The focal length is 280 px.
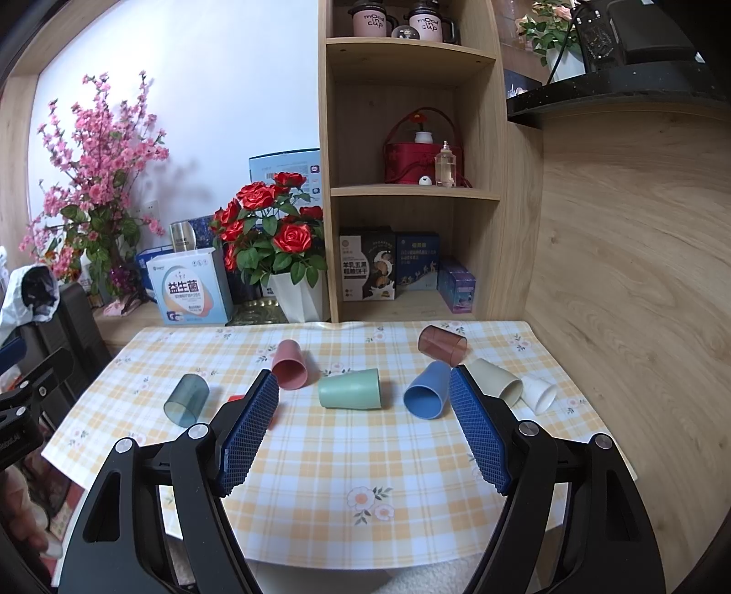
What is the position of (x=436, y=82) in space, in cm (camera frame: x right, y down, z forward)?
(24.2, -70.5, 67.2)

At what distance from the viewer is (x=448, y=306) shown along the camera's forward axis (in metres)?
0.877

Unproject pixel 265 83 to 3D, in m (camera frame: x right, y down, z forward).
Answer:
(-0.337, -0.781, 0.736)

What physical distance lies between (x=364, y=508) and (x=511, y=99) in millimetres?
849

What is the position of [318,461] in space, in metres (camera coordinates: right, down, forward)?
(-0.065, 0.240, 0.380)

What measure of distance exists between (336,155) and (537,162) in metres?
0.563

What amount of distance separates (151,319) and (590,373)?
1.353m

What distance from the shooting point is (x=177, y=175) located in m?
0.868

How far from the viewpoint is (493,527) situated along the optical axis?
0.254m

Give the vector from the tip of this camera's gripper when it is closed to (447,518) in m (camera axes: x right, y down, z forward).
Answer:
(0.114, 0.248, 0.152)

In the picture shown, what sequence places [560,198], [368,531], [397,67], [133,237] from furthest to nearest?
[133,237] > [397,67] > [560,198] > [368,531]

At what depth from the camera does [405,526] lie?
0.911ft

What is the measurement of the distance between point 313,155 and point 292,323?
0.527 meters

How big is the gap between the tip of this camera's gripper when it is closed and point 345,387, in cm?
34.7

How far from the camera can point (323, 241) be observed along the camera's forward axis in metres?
0.665

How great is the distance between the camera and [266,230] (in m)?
0.551

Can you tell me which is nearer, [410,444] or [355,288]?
[410,444]

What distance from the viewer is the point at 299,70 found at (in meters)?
0.721

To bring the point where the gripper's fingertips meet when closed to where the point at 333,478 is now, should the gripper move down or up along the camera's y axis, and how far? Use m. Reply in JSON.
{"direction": "down", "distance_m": 0.217}

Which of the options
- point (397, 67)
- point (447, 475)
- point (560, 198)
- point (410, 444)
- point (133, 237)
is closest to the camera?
point (447, 475)

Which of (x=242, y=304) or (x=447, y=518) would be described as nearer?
(x=447, y=518)

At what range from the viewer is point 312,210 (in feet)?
2.265

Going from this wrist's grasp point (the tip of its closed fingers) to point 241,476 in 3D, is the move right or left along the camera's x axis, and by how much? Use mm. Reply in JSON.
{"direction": "left", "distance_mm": 39}

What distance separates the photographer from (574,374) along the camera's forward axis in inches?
19.16

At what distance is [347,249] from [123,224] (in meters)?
0.943

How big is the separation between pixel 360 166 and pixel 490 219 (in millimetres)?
467

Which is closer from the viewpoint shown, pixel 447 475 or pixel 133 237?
pixel 447 475
